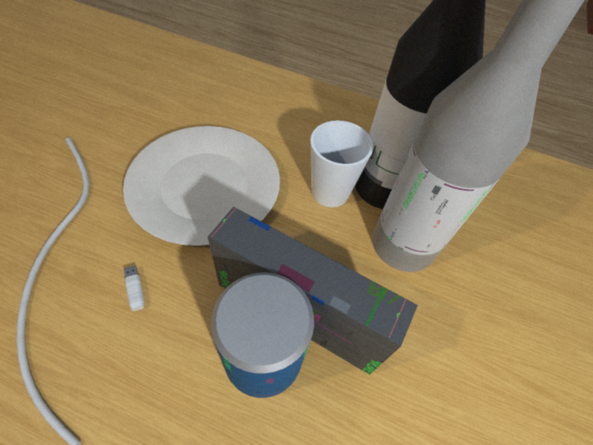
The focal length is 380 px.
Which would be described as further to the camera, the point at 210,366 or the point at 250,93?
the point at 250,93

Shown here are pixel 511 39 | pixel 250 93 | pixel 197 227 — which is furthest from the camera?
pixel 250 93

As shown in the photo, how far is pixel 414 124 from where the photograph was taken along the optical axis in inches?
13.98

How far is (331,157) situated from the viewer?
1.508ft

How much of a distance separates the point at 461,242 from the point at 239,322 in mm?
302

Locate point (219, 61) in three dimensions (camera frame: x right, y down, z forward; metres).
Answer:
(-0.123, -0.258, 0.607)

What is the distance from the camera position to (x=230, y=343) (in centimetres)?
25.7

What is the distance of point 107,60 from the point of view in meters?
0.59

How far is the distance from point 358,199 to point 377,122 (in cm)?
11.2

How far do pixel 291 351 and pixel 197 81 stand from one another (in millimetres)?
466

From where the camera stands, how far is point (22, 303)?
36.5cm

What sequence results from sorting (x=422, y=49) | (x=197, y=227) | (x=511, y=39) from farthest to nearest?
(x=197, y=227), (x=422, y=49), (x=511, y=39)

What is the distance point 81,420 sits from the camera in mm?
321

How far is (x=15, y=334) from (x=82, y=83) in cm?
37.2

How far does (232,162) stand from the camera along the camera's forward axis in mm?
487

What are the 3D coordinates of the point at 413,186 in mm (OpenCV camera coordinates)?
(102, -31, 327)

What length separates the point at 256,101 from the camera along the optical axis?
56.1cm

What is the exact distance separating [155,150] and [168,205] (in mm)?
82

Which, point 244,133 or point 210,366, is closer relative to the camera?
point 210,366

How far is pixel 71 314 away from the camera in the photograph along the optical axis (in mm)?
369

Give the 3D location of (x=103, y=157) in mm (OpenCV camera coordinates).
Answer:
(-246, -83, 481)

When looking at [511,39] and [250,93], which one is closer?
[511,39]

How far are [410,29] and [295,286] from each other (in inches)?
9.37
